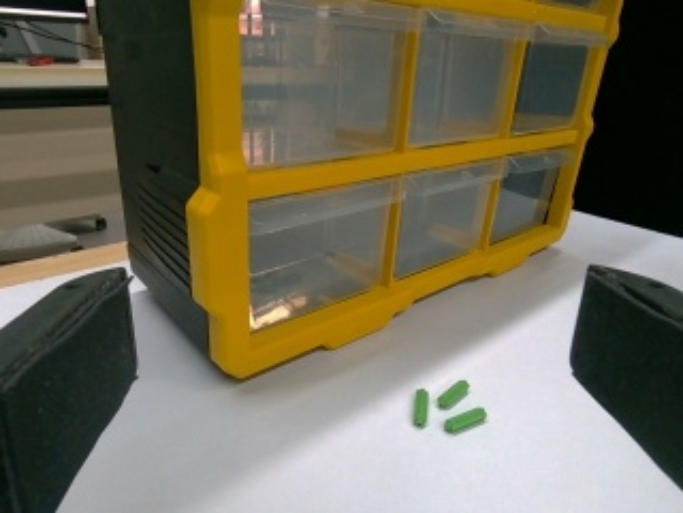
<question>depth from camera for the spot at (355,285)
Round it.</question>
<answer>Somewhere near 32 cm.</answer>
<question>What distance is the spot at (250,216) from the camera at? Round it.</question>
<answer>I'd estimate 22 cm.</answer>
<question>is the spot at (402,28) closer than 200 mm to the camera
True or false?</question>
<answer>False.</answer>
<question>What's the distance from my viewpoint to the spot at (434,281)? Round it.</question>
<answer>Around 36 cm.</answer>
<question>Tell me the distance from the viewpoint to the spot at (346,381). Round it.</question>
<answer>Maybe 27 cm.</answer>
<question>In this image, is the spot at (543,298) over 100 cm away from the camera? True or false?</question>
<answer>False.</answer>
